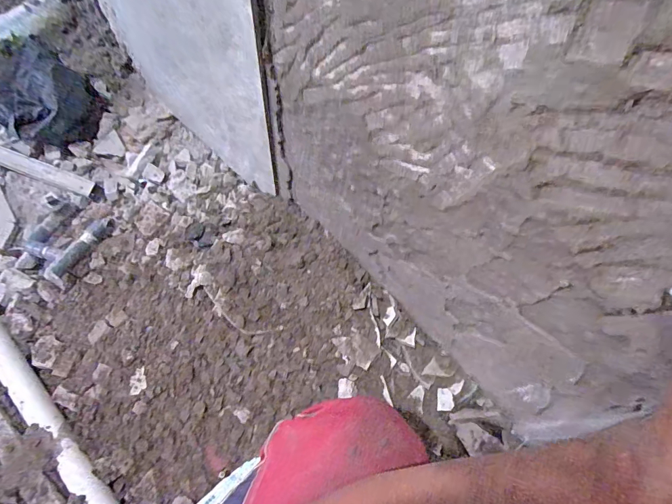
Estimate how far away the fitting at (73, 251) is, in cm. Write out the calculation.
Edges: (110, 216), (52, 283)
True span ≈ 17.8 cm
Span in the image = sqrt((110 - 52)^2 + (283 - 216)^2) = 89 px
Focal length ≈ 400 px
Depth = focal length * true span / span in the image = 400 * 17.8 / 89 = 80.0 cm
